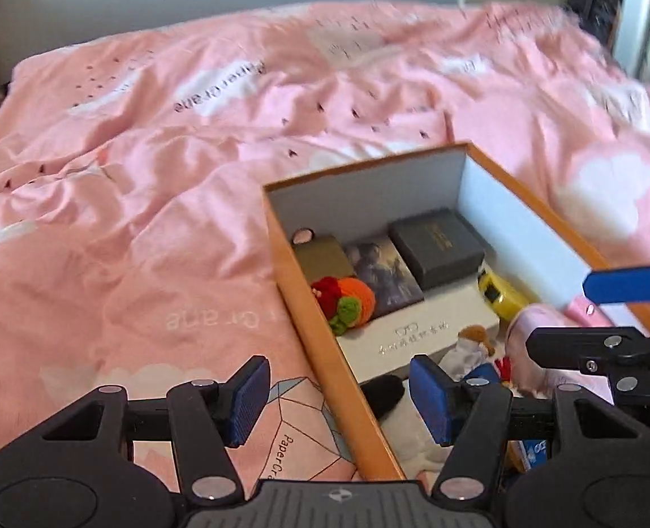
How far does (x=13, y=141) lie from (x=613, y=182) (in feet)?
2.902

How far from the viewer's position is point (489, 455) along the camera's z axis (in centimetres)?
6.7

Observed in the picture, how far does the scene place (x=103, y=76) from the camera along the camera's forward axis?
0.770m

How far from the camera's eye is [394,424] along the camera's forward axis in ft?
0.745

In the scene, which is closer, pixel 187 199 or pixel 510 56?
pixel 187 199

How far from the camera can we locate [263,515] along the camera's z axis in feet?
0.179

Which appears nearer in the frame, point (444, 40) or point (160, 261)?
point (160, 261)

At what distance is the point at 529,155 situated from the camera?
432 mm

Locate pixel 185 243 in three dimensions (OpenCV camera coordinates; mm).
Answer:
(-135, -20, 393)

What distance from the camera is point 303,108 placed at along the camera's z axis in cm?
59.3

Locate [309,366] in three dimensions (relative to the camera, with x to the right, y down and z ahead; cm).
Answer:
(-1.2, 7.9, 32.1)

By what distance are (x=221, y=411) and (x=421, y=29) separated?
1046mm

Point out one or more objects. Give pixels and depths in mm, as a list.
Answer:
- pink duvet (111, 181): 460 mm

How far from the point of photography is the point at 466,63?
0.750 metres

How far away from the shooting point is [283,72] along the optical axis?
0.652m

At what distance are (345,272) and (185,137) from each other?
0.339 meters

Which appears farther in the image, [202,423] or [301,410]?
[301,410]

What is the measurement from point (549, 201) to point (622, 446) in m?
0.408
